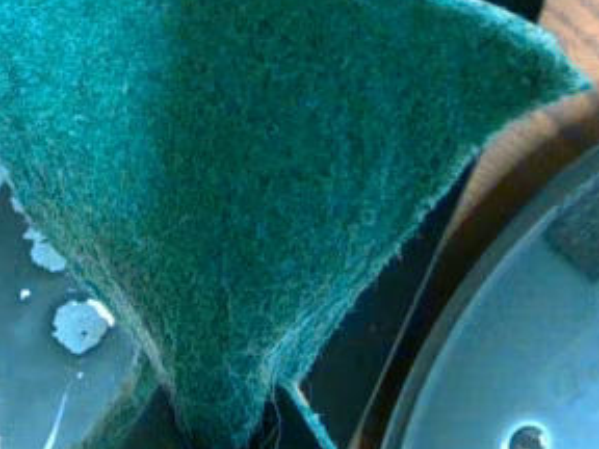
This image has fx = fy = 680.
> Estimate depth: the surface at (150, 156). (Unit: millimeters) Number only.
76
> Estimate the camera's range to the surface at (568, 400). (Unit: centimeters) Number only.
28.6
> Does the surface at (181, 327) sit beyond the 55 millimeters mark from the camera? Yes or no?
yes
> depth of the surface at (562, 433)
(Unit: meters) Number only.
0.287
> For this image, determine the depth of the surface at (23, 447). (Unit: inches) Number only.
9.3
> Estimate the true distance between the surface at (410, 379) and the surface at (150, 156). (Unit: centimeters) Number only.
21.1
